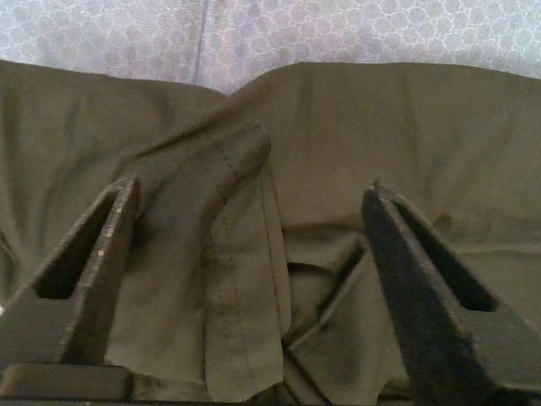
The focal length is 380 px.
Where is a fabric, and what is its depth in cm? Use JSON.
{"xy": [209, 38], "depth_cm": 16.7}
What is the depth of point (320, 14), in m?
0.165
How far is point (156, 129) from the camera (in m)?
0.157
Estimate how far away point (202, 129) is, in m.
0.155
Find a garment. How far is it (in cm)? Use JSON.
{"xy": [434, 116], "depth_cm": 17.3}
